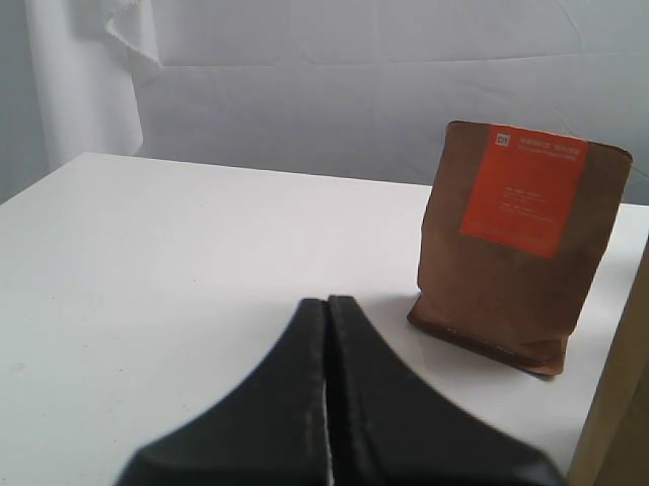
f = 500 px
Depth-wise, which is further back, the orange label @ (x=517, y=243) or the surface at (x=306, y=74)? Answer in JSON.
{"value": "surface at (x=306, y=74)"}
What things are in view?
A labelled pouch, a dark gripper, a white surface, a pale backdrop and part of a tan object
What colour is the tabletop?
White
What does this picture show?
A pouch stands on a white surface near the edge of a cardboard-coloured object, with dark gripper parts in the foreground.
